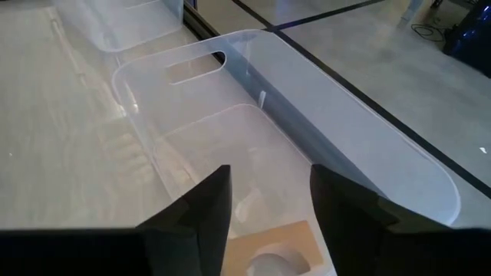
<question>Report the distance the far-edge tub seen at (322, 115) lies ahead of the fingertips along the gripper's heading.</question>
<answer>4.7 in</answer>
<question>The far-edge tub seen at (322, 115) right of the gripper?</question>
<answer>yes</answer>
